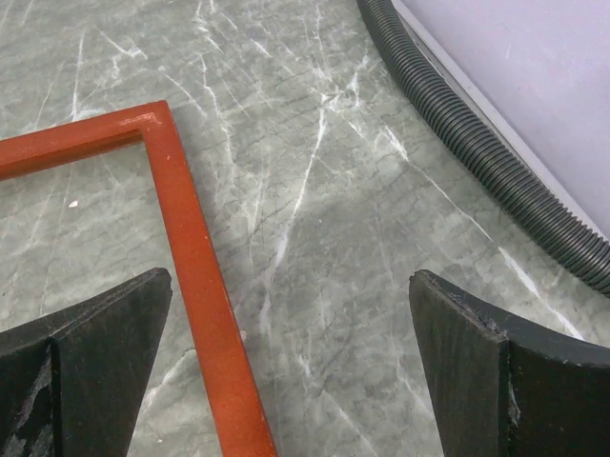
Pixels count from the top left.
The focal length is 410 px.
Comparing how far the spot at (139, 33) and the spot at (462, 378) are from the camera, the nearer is the spot at (462, 378).
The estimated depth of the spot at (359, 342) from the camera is 21 centimeters.
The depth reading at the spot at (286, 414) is 19 centimeters.
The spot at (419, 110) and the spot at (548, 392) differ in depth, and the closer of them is the spot at (548, 392).
